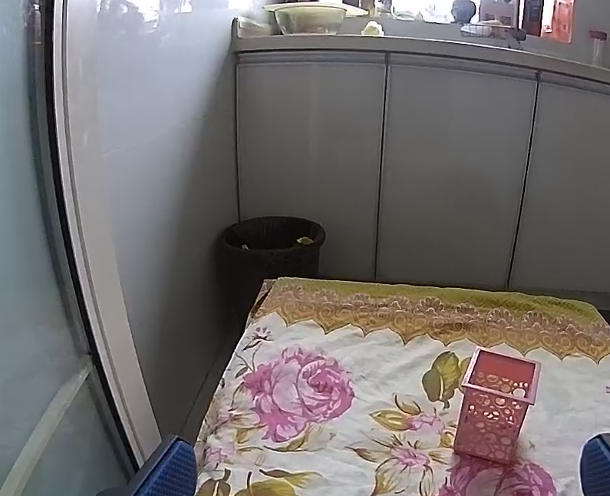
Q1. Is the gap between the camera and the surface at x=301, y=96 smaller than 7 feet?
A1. yep

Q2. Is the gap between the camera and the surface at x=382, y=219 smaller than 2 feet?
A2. nope

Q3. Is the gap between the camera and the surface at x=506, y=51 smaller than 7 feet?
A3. yep

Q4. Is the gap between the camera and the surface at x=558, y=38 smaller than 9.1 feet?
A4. yep

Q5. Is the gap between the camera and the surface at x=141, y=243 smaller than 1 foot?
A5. nope

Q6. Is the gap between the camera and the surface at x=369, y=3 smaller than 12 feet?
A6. yep

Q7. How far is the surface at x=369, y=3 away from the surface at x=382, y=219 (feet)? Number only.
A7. 2.9

